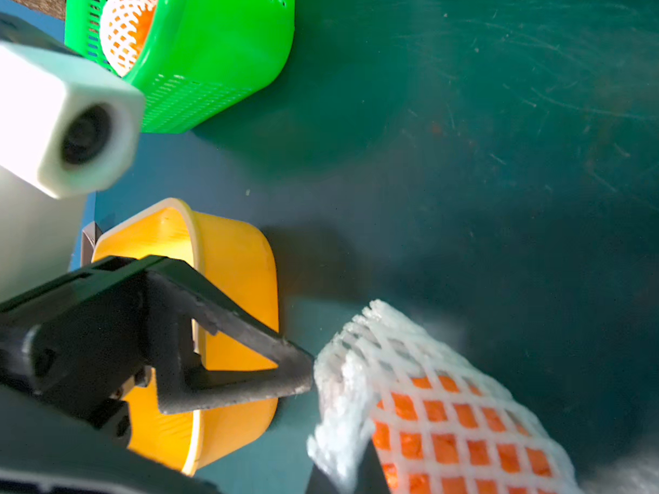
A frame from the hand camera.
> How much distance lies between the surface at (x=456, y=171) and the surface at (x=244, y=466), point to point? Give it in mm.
They're about 247 mm apart.
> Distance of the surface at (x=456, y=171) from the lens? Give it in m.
Close to 0.169 m.
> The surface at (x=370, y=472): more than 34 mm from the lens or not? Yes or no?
Yes
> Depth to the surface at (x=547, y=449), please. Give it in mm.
Roughly 117 mm from the viewpoint.
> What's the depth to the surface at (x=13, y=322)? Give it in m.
0.106 m from the camera.
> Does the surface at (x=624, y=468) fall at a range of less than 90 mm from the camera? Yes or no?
No
